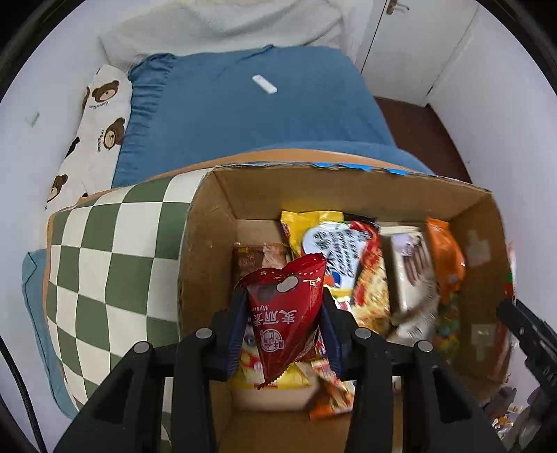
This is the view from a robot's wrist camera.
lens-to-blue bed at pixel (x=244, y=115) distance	74.0 cm
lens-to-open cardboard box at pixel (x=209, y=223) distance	17.7 cm
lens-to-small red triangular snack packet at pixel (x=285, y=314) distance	9.1 cm
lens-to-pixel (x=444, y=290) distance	19.3 cm
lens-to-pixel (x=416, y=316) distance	17.1 cm
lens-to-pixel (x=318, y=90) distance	79.3 cm
